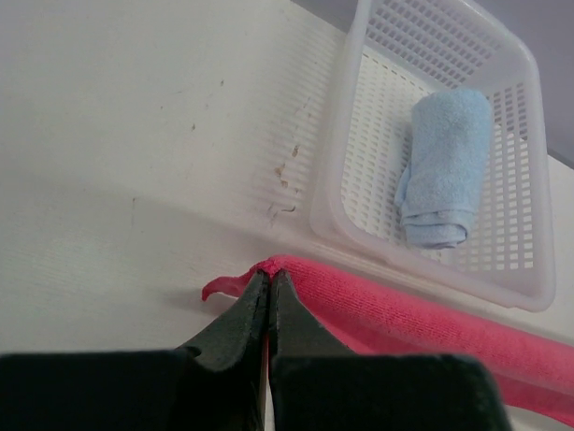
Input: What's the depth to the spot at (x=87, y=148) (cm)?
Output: 29.9 centimeters
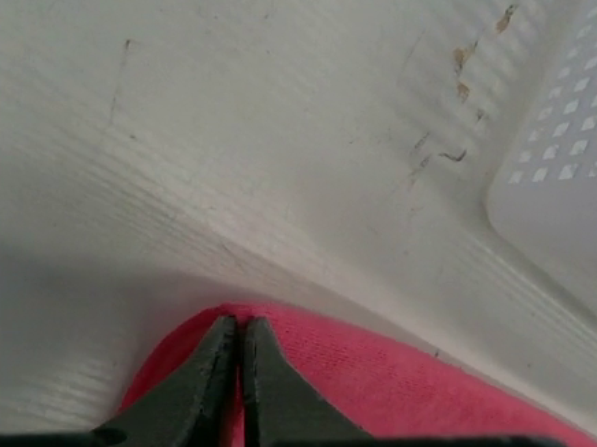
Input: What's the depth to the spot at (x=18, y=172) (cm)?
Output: 15.0 centimeters
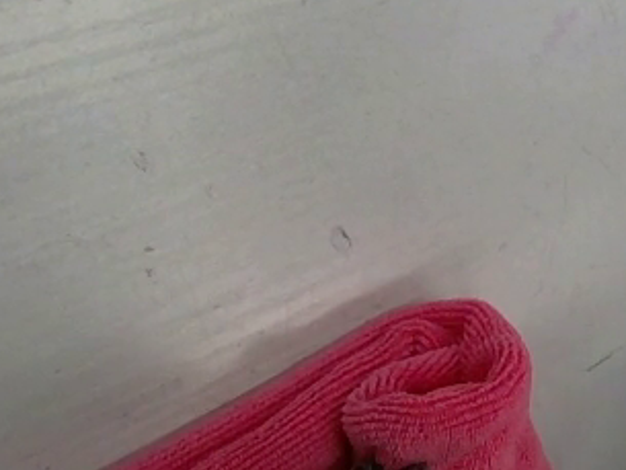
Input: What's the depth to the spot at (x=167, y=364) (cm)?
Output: 15.0 centimeters
